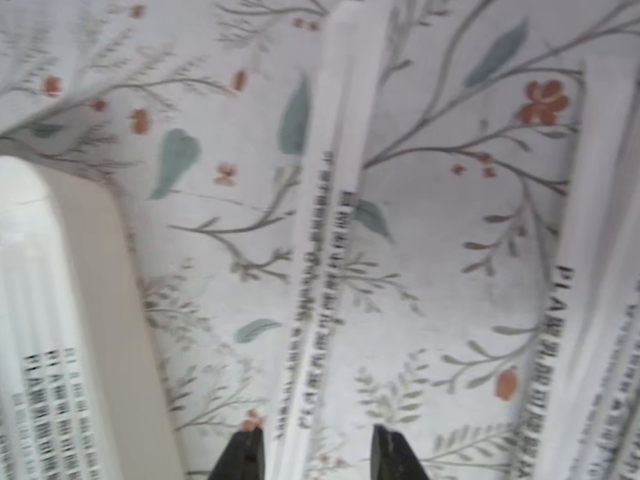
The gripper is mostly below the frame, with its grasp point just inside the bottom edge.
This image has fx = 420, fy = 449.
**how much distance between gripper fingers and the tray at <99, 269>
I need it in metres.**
Roughly 0.121 m.

